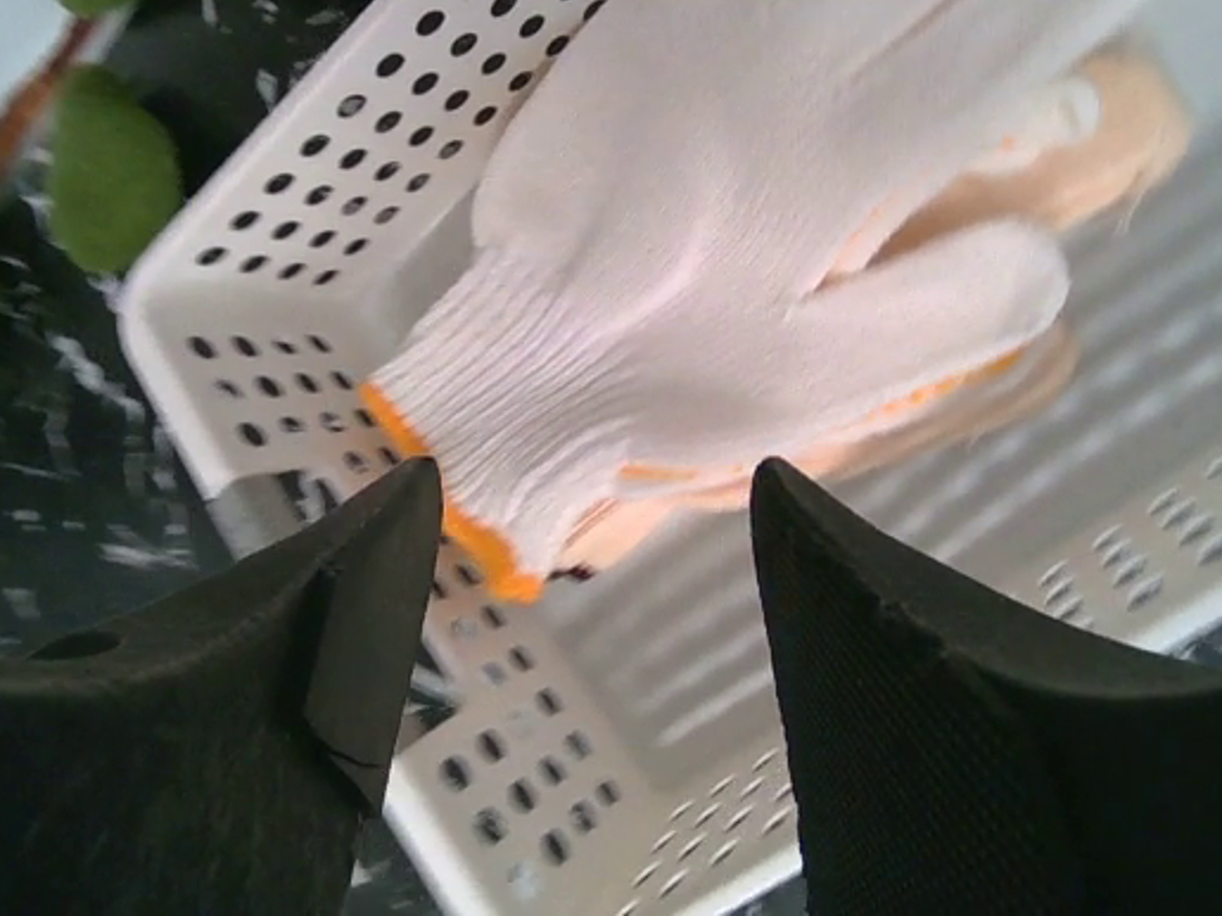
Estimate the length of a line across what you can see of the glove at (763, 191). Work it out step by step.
Physical span: about 13.5 cm
Edges: (593, 21), (950, 378)
Span in pixels = sqrt((950 - 593)^2 + (378 - 21)^2) = 505 px
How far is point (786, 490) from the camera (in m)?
0.13
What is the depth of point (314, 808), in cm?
8.7
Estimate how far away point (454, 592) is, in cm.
26.9
